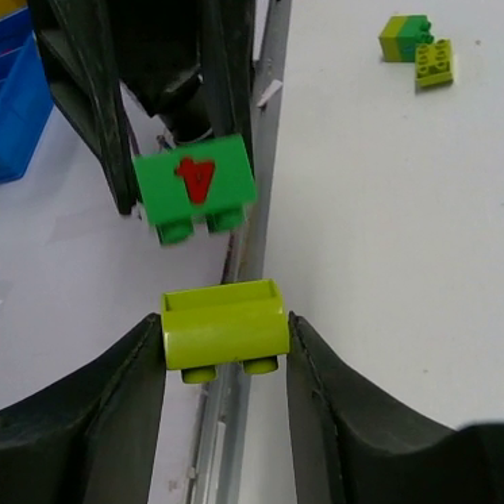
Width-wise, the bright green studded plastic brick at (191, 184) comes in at 1.4 inches.
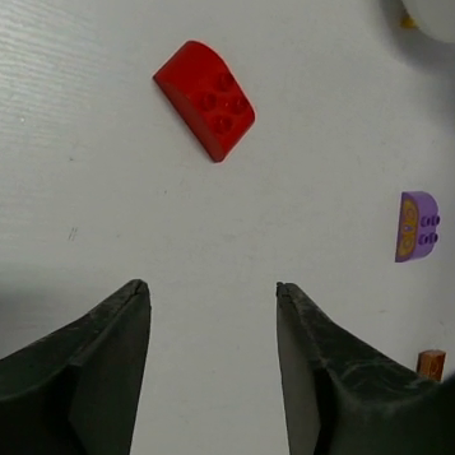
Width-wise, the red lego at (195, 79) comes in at 1.4 inches.
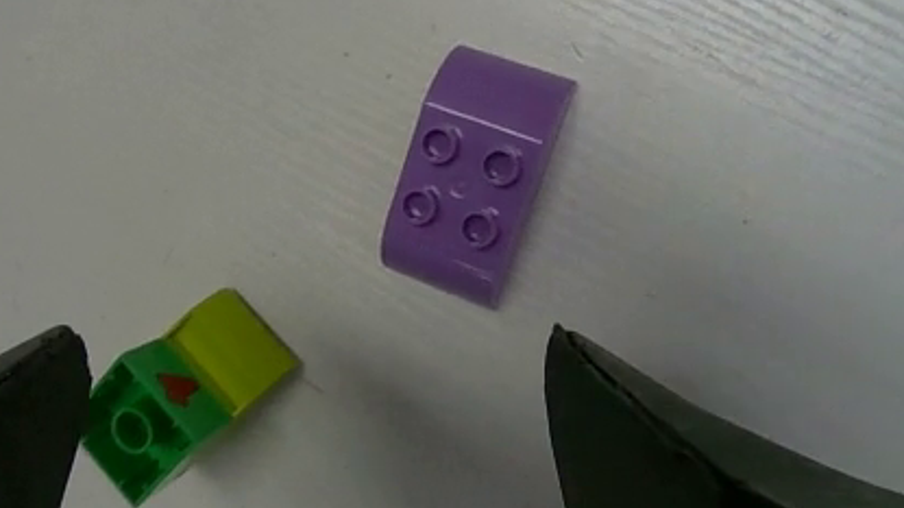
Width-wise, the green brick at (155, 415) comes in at 1.4 inches.
